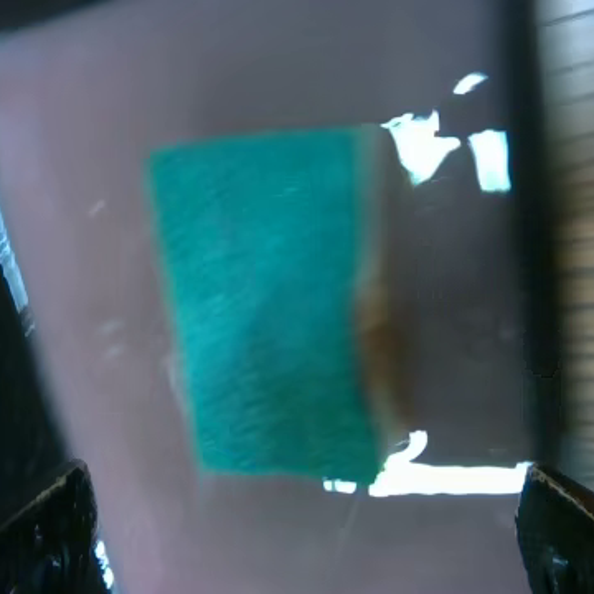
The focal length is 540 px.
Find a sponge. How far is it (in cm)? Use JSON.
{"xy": [269, 200], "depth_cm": 12.5}
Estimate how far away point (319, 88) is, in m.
0.14
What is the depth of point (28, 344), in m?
0.20
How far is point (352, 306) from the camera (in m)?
0.13
